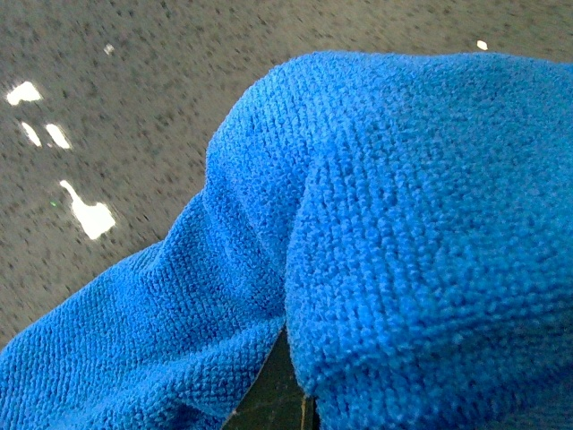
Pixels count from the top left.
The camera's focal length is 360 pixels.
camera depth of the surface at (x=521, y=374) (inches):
2
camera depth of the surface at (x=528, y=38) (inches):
6
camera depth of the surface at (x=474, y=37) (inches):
6
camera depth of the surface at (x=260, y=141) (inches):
3
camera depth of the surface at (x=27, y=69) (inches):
7
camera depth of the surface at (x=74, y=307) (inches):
5
